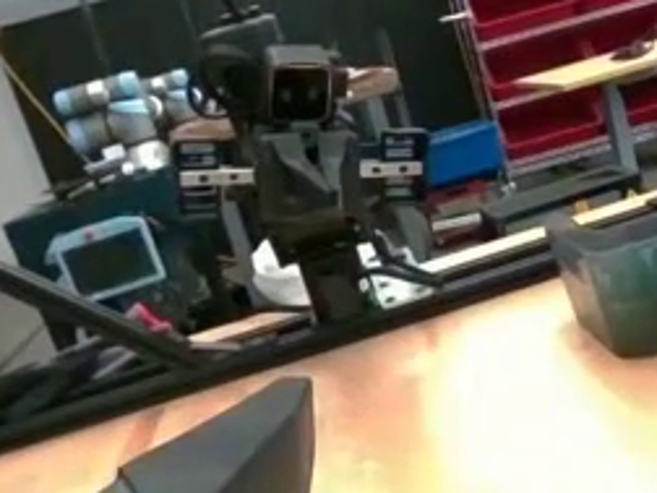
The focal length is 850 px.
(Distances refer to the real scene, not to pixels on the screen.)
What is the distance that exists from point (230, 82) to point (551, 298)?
1.055ft

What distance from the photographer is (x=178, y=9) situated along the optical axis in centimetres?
493.6

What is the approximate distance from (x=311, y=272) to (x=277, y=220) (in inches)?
6.65

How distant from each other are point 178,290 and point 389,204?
2.175m

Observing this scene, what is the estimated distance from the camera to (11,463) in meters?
0.751

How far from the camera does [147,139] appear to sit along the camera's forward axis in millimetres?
2946

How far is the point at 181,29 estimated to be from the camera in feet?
16.229

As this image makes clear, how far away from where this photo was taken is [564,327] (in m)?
0.644

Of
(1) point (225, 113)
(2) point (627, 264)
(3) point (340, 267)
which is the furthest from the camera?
(3) point (340, 267)

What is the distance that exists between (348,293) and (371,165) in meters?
0.180

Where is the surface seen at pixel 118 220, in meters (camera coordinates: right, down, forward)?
(-0.654, -0.081, 2.797)

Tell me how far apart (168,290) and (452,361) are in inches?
85.81

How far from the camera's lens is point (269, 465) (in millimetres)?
83

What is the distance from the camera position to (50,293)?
762mm

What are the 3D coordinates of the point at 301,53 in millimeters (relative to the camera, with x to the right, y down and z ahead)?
(-17, -135, 604)

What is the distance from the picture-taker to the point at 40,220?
2.872m

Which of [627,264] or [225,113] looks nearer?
[627,264]

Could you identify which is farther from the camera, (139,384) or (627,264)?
(139,384)

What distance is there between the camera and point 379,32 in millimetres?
4640

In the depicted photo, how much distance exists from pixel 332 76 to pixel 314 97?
20 millimetres

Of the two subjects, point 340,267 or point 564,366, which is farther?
point 340,267

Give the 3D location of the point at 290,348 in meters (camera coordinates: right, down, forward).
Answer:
(-0.031, 0.091, 0.767)

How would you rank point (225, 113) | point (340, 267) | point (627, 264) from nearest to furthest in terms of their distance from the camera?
point (627, 264), point (225, 113), point (340, 267)
